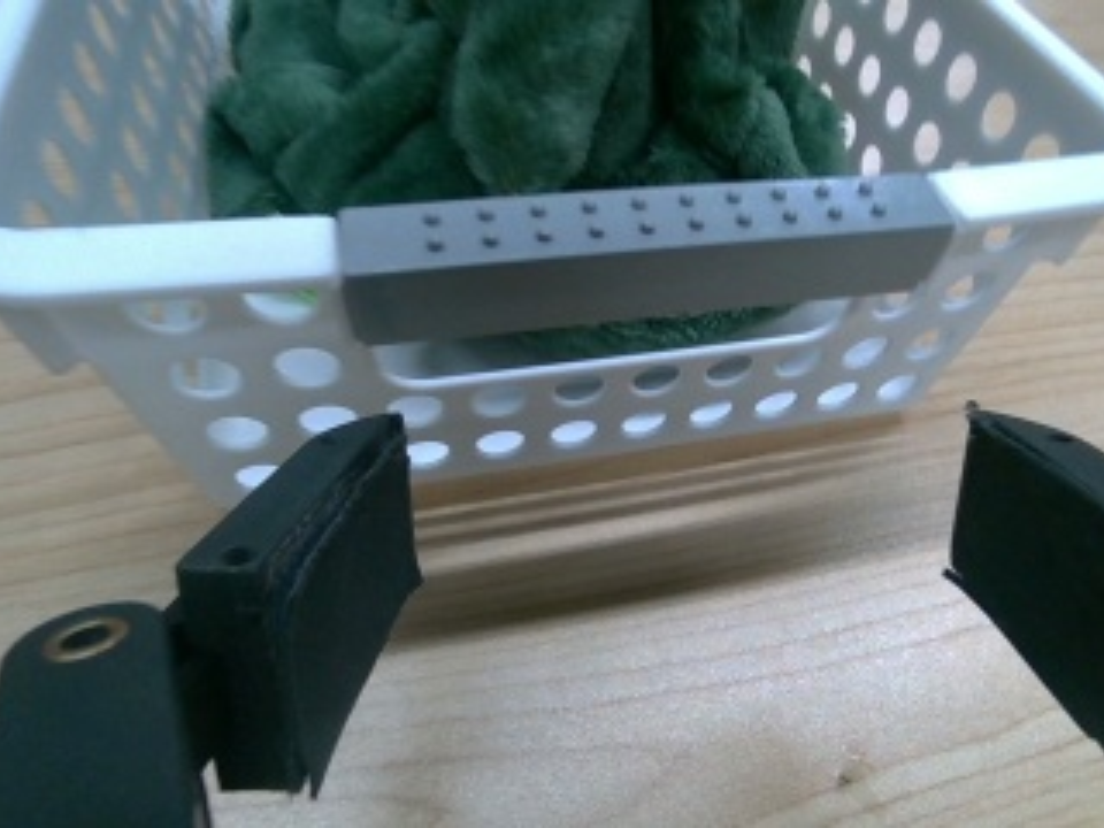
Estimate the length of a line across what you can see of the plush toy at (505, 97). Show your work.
Actual span ≈ 13.7 cm
Endpoints: (210, 109), (813, 86)
Span in the image = √((813 - 210)² + (109 - 86)²) = 603 px
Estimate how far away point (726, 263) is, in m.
0.096
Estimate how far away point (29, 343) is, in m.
0.093
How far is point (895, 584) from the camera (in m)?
0.150
